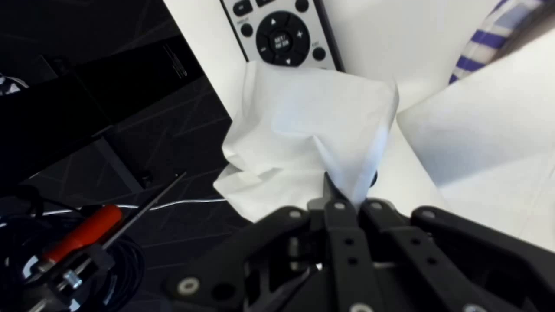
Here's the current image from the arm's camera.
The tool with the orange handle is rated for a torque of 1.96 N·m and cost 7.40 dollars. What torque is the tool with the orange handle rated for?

It is rated for a torque of 1.96 N·m.

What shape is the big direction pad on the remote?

Round, like a ring

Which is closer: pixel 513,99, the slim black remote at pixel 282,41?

Pixel 513,99.

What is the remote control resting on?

A white surface

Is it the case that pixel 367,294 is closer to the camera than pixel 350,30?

Yep.

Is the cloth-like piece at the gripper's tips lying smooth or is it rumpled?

Rumpled

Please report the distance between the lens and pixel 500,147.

13.1 cm.

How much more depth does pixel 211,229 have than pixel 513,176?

130.2 cm.

